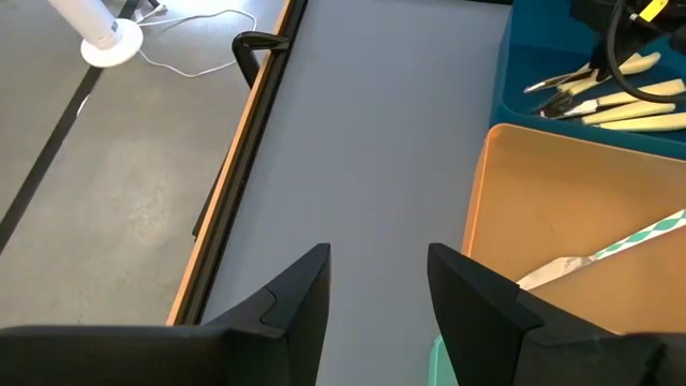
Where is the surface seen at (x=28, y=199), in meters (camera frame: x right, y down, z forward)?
(-1.276, 0.014, 1.378)

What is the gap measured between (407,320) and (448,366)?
0.056 metres

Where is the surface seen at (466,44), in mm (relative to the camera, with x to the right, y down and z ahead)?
(169, -213, 484)

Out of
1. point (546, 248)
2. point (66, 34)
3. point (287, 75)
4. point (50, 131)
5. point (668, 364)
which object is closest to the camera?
point (668, 364)

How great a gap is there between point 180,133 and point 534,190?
1.413m

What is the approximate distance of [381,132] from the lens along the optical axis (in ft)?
1.447

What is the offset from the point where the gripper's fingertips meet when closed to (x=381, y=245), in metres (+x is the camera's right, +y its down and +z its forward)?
(0.029, 0.035, 0.277)

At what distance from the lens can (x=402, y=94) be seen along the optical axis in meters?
0.460

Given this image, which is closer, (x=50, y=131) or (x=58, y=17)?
(x=50, y=131)

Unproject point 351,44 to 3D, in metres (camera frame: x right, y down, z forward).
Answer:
(0.007, -0.219, 0.498)

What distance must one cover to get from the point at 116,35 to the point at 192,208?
0.994 metres

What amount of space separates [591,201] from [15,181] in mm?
1935

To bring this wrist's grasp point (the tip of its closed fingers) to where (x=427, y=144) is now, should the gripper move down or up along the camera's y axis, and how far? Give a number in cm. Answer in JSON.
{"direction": "up", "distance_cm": 8.4}

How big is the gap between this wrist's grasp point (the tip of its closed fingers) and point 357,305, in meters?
0.272

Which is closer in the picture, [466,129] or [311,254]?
[311,254]

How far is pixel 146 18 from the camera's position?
1.722m

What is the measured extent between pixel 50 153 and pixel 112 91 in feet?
1.199

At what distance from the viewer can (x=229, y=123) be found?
1.451 metres

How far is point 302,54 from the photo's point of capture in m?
0.496

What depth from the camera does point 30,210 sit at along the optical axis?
1357mm

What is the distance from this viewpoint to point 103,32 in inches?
61.31

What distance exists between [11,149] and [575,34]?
2.024 m

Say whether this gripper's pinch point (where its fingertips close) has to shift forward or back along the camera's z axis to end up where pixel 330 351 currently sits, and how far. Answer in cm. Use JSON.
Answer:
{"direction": "forward", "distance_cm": 24.0}

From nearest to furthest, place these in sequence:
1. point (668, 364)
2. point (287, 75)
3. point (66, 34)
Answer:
1. point (668, 364)
2. point (287, 75)
3. point (66, 34)

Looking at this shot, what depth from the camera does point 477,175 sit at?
0.385m

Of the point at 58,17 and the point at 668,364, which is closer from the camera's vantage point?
the point at 668,364

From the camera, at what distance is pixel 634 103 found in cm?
42.5
